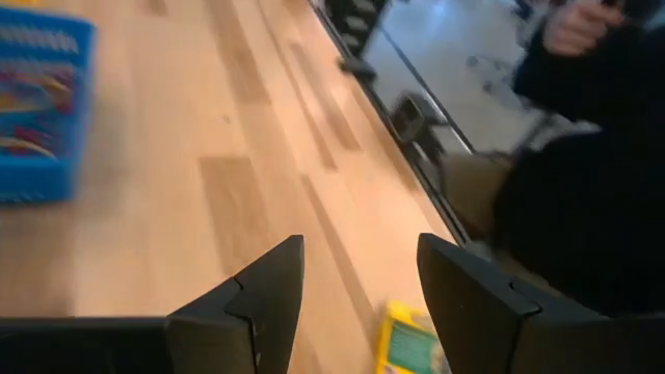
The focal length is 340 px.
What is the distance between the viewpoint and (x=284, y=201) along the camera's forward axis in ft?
0.996

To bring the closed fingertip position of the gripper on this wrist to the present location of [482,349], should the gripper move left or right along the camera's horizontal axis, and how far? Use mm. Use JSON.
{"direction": "right", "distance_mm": 21}

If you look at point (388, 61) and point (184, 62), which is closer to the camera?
point (184, 62)

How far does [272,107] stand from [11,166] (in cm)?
23.5

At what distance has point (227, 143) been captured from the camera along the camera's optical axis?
0.320 meters

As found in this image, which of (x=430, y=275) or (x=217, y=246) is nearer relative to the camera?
(x=430, y=275)

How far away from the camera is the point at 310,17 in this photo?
549mm

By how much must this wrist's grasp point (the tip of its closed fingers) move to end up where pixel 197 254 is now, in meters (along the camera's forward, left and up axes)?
(0.137, 0.111, -0.028)

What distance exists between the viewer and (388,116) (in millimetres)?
424

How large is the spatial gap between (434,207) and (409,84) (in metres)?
2.186

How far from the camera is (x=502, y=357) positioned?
0.064 metres

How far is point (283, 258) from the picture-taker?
8.5 cm

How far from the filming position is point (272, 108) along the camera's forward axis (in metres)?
0.375

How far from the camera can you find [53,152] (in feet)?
0.764

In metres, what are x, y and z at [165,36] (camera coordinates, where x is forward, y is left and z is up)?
(0.385, 0.195, 0.177)

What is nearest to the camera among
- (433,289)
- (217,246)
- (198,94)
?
(433,289)

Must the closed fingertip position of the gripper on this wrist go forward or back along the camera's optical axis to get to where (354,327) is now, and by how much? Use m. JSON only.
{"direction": "forward", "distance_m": 0.144}

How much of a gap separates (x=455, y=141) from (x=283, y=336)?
2.212 m

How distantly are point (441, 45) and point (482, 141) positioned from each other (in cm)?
126.9

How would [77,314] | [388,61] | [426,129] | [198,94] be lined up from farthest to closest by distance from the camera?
[388,61] → [426,129] → [198,94] → [77,314]

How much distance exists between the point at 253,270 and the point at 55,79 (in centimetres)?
30.9

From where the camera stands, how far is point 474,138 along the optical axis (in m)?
2.211

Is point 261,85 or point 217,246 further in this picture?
point 261,85

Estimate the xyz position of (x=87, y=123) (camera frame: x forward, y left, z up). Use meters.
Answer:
(0.279, 0.207, 0.056)

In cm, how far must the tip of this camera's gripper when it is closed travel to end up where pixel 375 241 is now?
20.6

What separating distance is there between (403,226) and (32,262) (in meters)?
0.287

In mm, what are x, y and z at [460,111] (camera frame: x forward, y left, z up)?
(2386, -897, 560)
